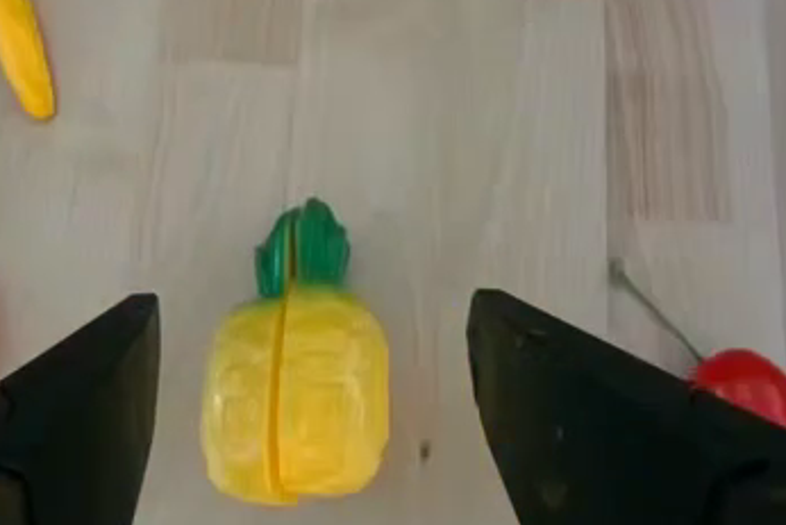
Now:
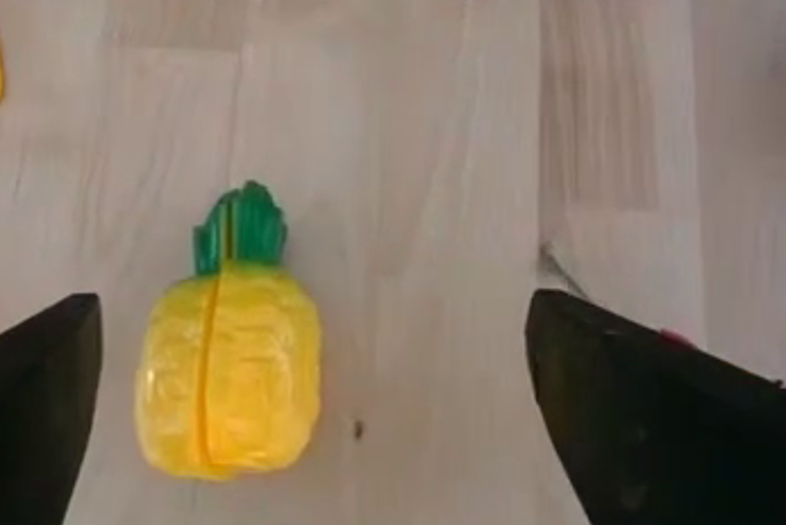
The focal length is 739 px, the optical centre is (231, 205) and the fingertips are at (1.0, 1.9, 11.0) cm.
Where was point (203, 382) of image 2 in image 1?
[274, 410]
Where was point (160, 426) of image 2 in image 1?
[230, 452]
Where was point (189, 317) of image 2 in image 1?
[256, 342]
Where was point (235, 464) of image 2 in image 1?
[306, 491]
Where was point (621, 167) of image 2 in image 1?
[692, 177]
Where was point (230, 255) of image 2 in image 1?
[294, 276]
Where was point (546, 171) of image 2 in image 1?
[614, 183]
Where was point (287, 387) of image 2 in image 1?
[358, 413]
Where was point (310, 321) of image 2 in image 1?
[378, 344]
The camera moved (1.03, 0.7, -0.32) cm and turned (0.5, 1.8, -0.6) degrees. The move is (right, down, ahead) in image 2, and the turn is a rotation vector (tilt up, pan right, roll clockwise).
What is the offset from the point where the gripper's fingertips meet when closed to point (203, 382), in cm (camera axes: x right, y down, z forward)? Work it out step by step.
In image 1: (274, 410)
Lens distortion: small
Corrected for the turn = (274, 410) rotated by (-0.5, -1.8, 0.6) degrees = (249, 417)
Shift in x = 249 - 203 = 46 px
Pixels from centre = 249 - 231 = 18 px
Depth = (focal length * move right - pixels from centre * move ahead) / shift = (739 * 1.03 - 18 * (-0.32)) / 46 = (761.17 - (-5.76)) / 46 = 766.93 / 46 = 16.7 cm
Right of the camera = (x - centre x) * depth / focal length = (203 - 231) * 16.7 / 739 = -0.6 cm
Down from the camera = (y - centre y) * depth / focal length = (382 - 205) * 16.7 / 739 = 4.0 cm
Offset = (right, down, depth) - fingertips = (-0.6, 4.0, 16.7) - (1.0, 1.9, 11.0) = (-1.6, 2.1, 5.7) cm
If I closed now, would that point be between the fingertips? no
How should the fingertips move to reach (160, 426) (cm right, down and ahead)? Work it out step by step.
In image 1: (230, 452)
Lens distortion: small
Corrected for the turn = (230, 452) rotated by (-0.5, -1.8, 0.6) degrees = (204, 459)
Shift in x = 204 - 160 = 44 px
Pixels from centre = 204 - 231 = -27 px
Depth = (focal length * move right - pixels from centre * move ahead) / shift = (739 * 1.03 - (-27) * (-0.32)) / 44 = (761.17 - 8.64) / 44 = 752.53 / 44 = 17.1 cm
Right of the camera = (x - centre x) * depth / focal length = (160 - 231) * 17.1 / 739 = -1.6 cm
Down from the camera = (y - centre y) * depth / focal length = (426 - 205) * 17.1 / 739 = 5.1 cm
Offset = (right, down, depth) - fingertips = (-1.6, 5.1, 17.1) - (1.0, 1.9, 11.0) = (-2.6, 3.2, 6.1) cm
If I closed now, would that point be between the fingertips? no
